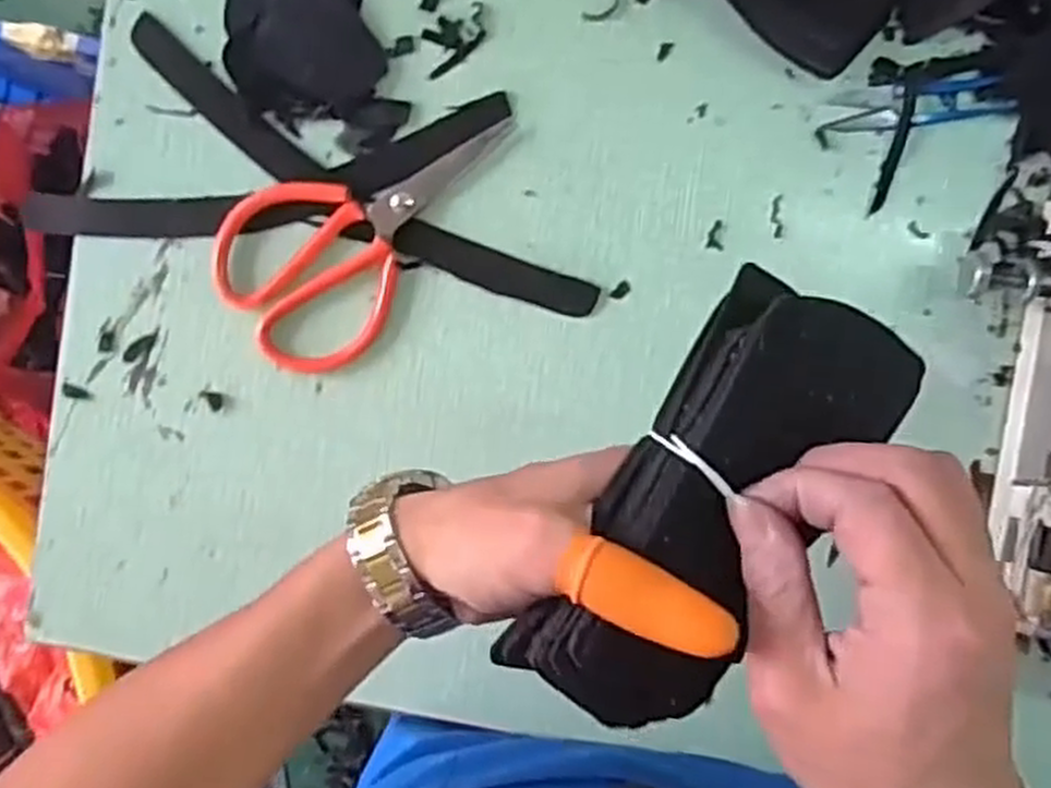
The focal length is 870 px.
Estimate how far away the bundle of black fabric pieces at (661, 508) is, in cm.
28.4
